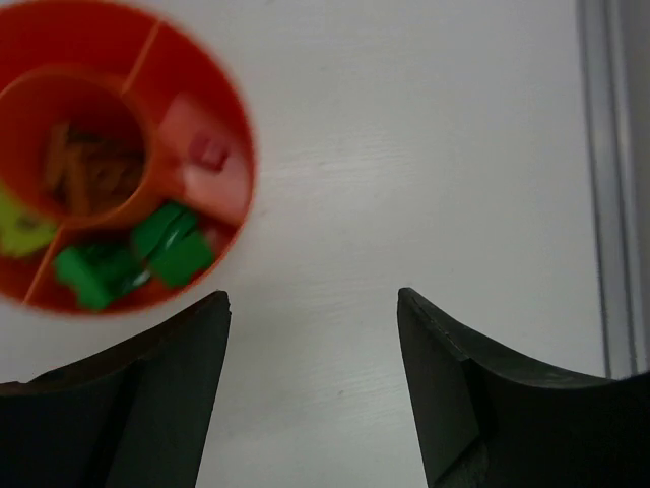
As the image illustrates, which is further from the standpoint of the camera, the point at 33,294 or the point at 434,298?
the point at 434,298

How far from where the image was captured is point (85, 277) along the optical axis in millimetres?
184

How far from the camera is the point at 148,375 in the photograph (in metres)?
0.082

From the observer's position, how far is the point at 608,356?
0.361 meters

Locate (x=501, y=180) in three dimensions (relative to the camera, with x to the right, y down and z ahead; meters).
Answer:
(0.144, -0.055, 0.330)

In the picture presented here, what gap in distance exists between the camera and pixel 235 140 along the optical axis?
0.228 m

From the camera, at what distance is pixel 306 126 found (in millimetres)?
296

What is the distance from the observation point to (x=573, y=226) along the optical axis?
0.345m

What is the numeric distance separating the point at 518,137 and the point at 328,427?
10.99 inches

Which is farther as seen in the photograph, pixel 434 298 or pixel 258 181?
pixel 434 298

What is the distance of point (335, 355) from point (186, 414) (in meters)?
0.209

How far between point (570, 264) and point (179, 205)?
1.053ft

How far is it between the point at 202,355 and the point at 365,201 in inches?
8.30

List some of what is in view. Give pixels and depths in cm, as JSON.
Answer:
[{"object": "brown bricks", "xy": [86, 169], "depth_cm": 18.5}]

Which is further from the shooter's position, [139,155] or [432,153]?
[432,153]

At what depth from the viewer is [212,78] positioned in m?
0.205

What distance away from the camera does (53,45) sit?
19.8cm

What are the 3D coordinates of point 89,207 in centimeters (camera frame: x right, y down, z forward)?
(-11.0, -1.8, 18.4)
